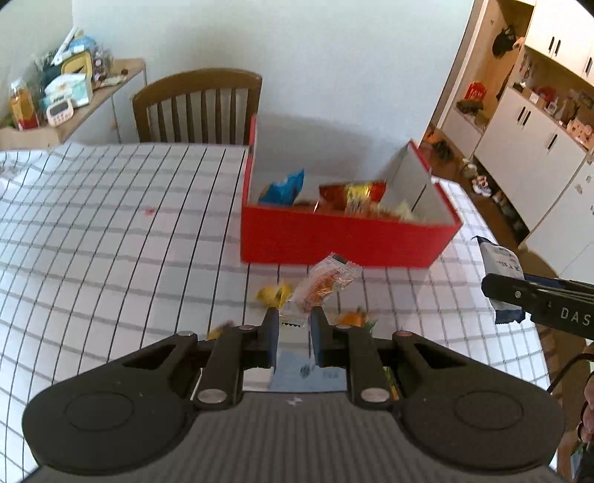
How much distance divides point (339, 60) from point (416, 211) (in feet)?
2.76

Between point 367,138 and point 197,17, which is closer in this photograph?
point 367,138

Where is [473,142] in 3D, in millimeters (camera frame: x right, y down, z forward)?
(1732, -1005, 2127)

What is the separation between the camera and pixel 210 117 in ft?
3.00

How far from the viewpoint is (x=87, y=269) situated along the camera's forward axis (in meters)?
0.31

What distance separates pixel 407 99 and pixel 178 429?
4.392 feet

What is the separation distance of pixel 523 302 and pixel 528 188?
2.25 m

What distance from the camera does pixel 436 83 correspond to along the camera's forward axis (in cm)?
96.9

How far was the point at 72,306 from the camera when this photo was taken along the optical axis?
27.2cm

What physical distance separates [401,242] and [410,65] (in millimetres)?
1022

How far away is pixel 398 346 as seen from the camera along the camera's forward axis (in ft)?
0.28

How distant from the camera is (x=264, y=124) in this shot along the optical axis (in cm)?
41.4

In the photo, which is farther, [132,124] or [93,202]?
[132,124]

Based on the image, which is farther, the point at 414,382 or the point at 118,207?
the point at 118,207

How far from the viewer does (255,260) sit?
1.163ft

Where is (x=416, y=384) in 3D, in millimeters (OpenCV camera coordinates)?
(34, 38, 65)

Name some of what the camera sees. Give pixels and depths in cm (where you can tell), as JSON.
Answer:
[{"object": "red box", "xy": [345, 237], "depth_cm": 32.0}, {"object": "red-yellow bag", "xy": [353, 197], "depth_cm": 37.8}, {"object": "clear packet", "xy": [319, 288]}]

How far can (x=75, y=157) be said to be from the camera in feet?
1.48
